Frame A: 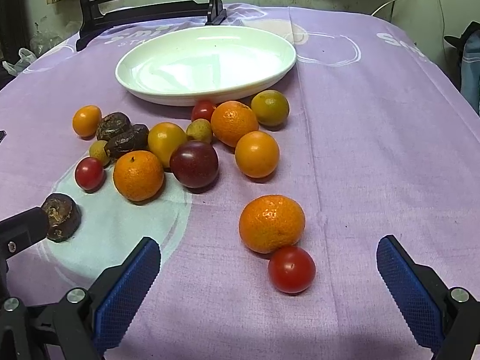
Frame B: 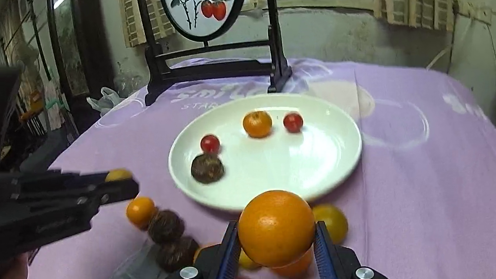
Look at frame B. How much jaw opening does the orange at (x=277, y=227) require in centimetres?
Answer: 3 centimetres
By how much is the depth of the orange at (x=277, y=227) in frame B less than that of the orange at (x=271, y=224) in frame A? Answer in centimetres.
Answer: 6 centimetres
